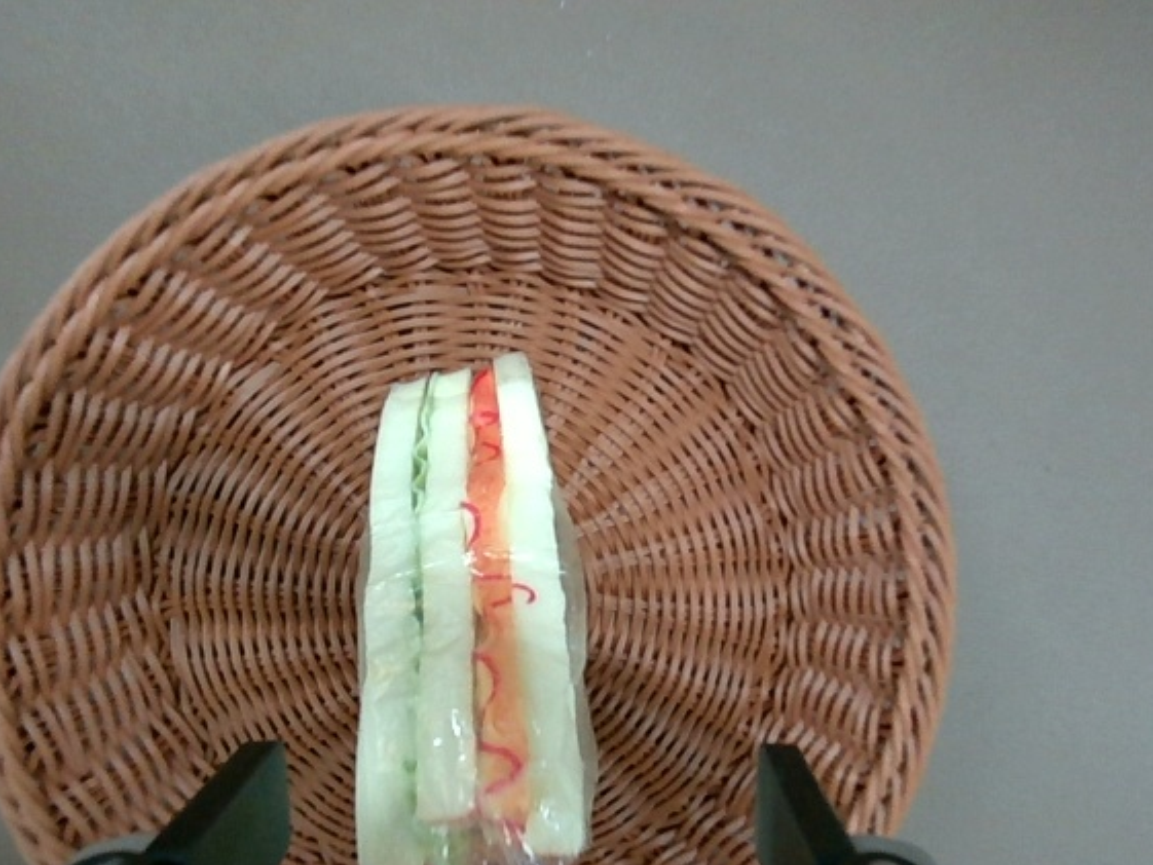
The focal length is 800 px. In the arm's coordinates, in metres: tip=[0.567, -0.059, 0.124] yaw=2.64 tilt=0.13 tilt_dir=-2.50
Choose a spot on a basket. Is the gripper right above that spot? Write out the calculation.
Basket: pixel (747, 492)
Spot straight below the gripper: (529, 737)
Offset right in the picture ≈ 0.076 m
Offset up in the picture ≈ 0.049 m
Picture right, in the arm's axes = (cos(yaw), sin(yaw)) = (cos(2.64), sin(2.64)) = (-0.877, 0.481)
Picture up, in the arm's axes = (-sin(yaw), cos(yaw)) = (-0.481, -0.877)
Move = offset right · picture right + offset up · picture up = 0.076 · (-0.877, 0.481) + 0.049 · (-0.481, -0.877) = (-0.090, -0.006) m
Target = tip + move = (0.567, -0.059) + (-0.090, -0.006) = (0.477, -0.065) m
Distance to move = √((-0.090)² + (-0.006)²) = 0.090 m
Lined up (within 0.02 m)? 0.090 ≥ 0.02, so no
